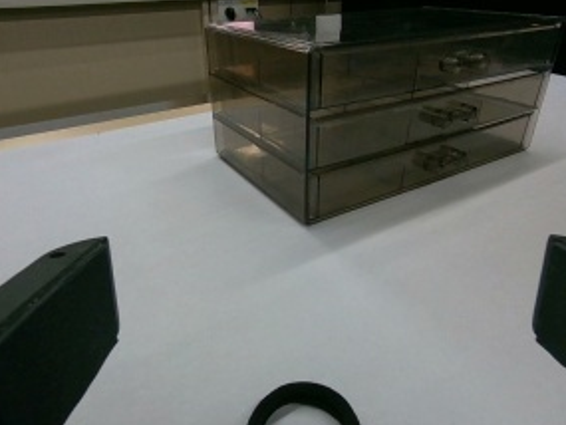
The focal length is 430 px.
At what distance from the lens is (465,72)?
0.28 m

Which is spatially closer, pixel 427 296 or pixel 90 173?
pixel 427 296

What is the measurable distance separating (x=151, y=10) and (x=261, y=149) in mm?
1426

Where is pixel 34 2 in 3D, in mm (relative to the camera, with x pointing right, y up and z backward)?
(-729, 616, -1273)

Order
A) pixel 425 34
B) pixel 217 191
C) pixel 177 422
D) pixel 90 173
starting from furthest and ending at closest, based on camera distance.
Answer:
pixel 90 173 → pixel 217 191 → pixel 425 34 → pixel 177 422

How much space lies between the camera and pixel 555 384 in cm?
16.6

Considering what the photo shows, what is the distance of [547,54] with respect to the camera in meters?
0.33

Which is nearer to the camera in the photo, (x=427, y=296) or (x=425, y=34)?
(x=427, y=296)

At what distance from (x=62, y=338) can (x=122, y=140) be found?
0.36 m

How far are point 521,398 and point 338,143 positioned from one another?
15.4 cm

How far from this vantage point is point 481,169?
33.8cm

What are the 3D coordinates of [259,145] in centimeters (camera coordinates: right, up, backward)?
(-1.6, 4.4, -28.7)

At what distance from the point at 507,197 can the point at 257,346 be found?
215 millimetres

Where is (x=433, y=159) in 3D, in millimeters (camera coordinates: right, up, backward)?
(107, 37, -304)

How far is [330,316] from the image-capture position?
0.656 ft

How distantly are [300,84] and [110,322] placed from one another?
0.17m

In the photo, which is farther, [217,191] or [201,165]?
[201,165]

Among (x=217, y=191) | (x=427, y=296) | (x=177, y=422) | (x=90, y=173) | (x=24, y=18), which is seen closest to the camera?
(x=177, y=422)

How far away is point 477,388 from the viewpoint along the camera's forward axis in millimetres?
165

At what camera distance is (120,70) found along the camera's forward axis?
1.54m

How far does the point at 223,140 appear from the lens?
339mm

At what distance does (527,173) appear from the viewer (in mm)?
333

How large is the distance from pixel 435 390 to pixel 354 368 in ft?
0.10
